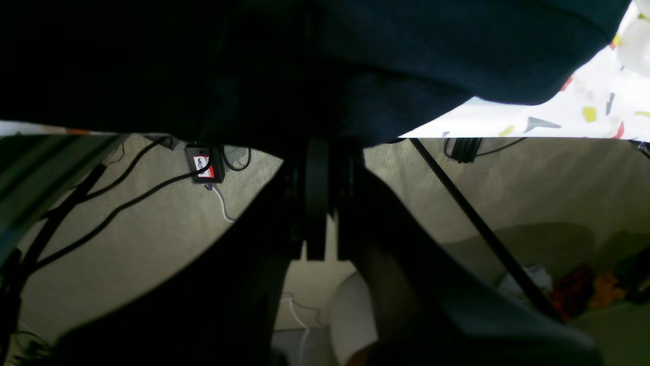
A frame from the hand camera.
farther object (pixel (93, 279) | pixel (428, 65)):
pixel (93, 279)
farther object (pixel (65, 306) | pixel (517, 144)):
pixel (65, 306)
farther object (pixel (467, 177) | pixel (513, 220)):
pixel (513, 220)
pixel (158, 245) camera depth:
42.8 inches
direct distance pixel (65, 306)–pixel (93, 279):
9.0 inches
